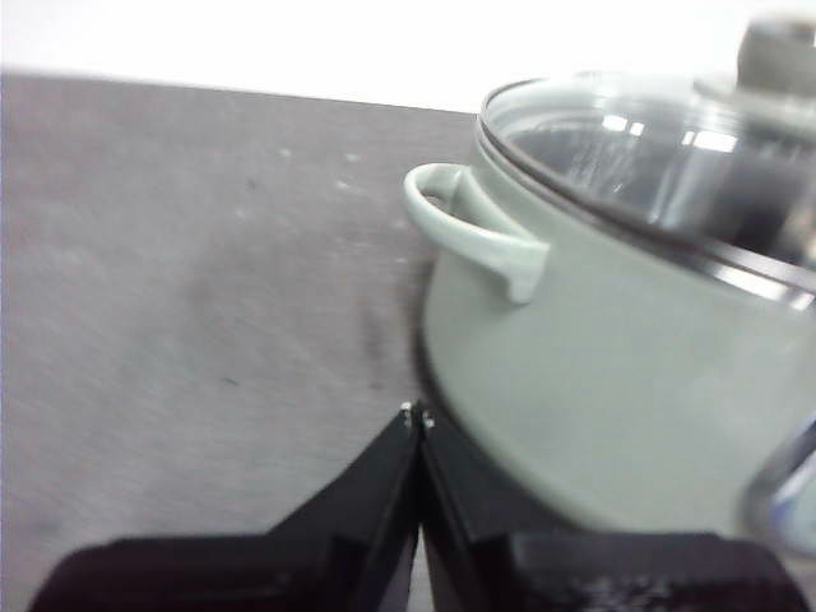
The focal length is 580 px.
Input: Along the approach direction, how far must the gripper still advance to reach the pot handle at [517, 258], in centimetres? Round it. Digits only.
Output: 8
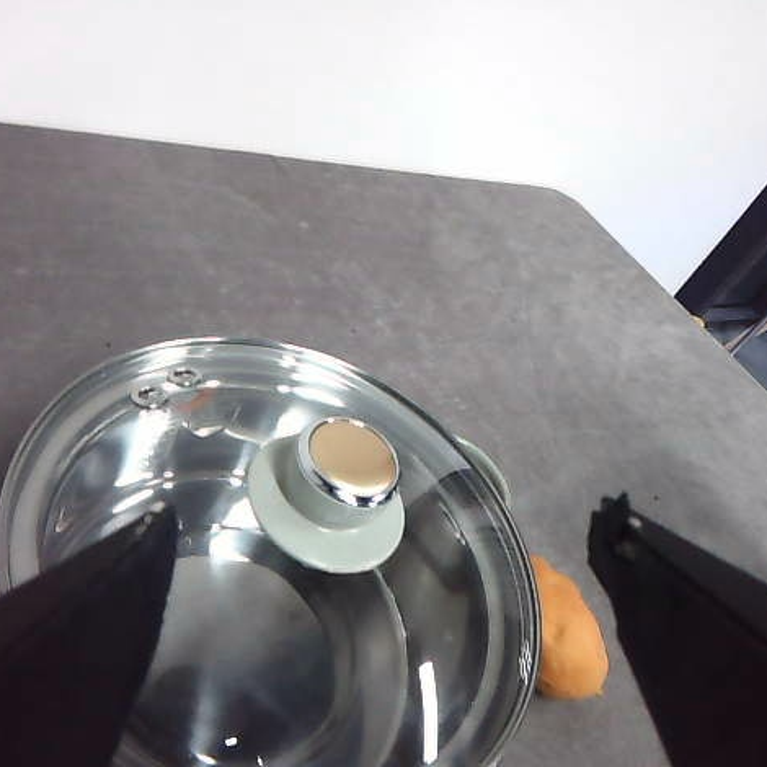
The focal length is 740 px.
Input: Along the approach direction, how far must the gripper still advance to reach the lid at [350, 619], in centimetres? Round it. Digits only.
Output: 23
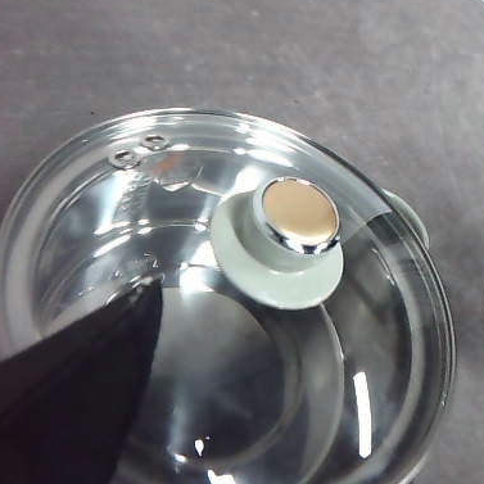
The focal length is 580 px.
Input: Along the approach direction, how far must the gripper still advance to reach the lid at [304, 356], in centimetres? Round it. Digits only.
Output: 21
